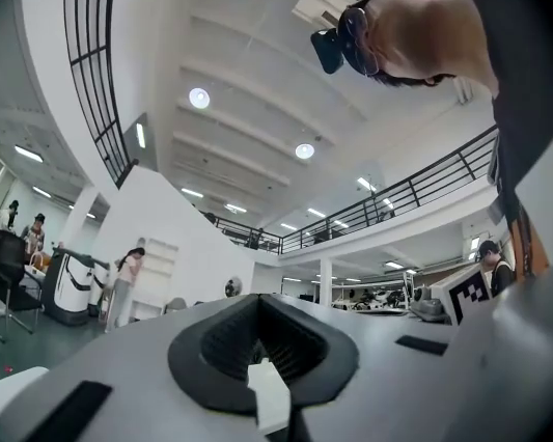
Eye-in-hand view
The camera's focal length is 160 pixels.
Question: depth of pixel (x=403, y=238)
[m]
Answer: Around 2.79 m.

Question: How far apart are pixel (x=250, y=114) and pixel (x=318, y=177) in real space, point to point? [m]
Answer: It's about 3.03 m.

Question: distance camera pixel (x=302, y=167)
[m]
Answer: That's 5.46 m.

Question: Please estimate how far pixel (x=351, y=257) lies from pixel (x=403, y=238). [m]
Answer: It's about 1.55 m.

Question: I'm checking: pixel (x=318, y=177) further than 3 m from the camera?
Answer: Yes

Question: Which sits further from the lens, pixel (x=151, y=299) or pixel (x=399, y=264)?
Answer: Farther: pixel (x=399, y=264)

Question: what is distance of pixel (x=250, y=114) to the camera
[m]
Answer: 4.00 m, roughly.

